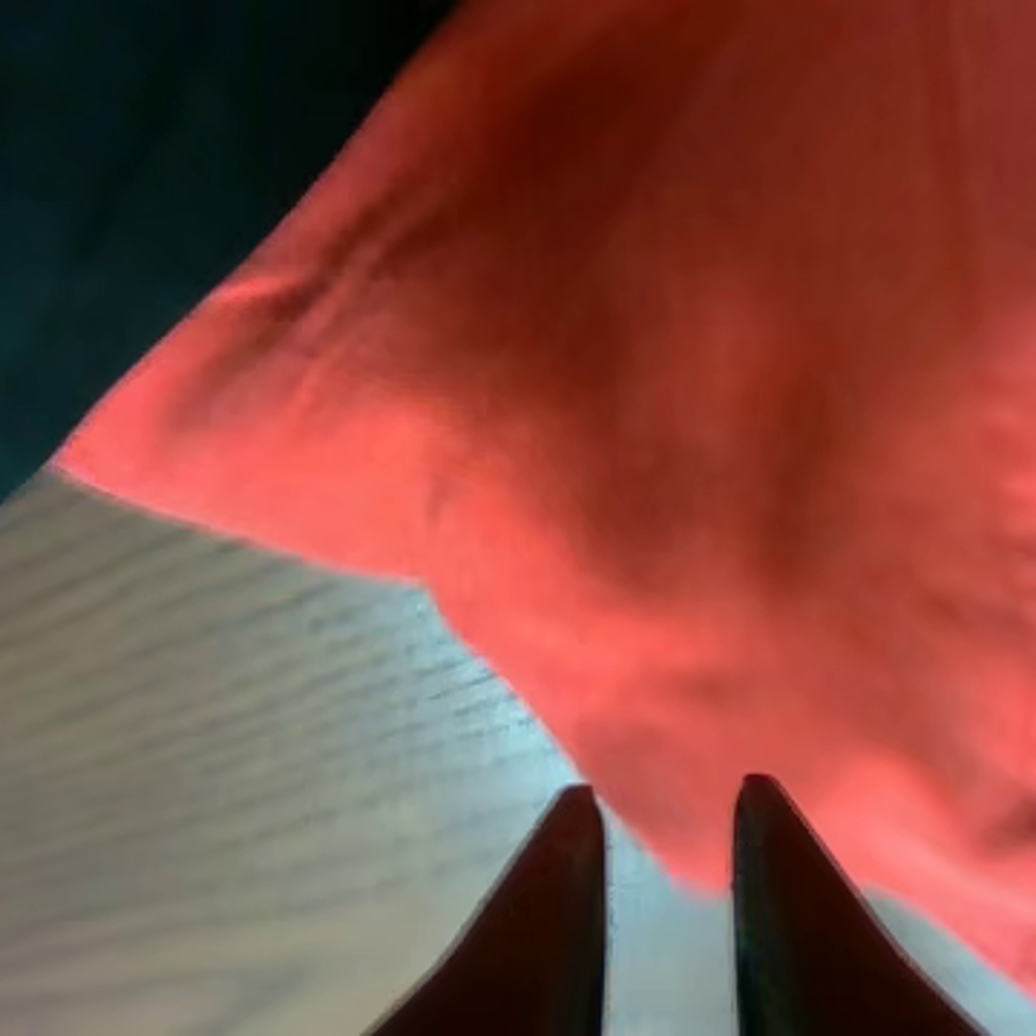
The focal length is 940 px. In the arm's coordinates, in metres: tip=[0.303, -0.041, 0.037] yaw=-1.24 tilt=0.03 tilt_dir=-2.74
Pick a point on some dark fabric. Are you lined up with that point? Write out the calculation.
Dark fabric: at (33, 159)
Spot straight below the gripper: (662, 583)
Error right in the picture: about -0.079 m
Error up in the picture: about 0.061 m
Picture right, in the arm's axes = (cos(yaw), sin(yaw)) = (cos(-1.24), sin(-1.24)) = (0.325, -0.946)
Picture up, in the arm's axes = (-sin(yaw), cos(yaw)) = (0.946, 0.325)
Move = error right * picture right + error up * picture up = -0.079 * (0.325, -0.946) + 0.061 * (0.946, 0.325) = (0.032, 0.095) m
Goal = tip + move = (0.303, -0.041) + (0.032, 0.095) = (0.335, 0.054) m
Length of the move = sqrt(0.032^2 + 0.095^2) = 0.100 m
Lined up (within 0.02 m)? 0.100 >= 0.02, so no
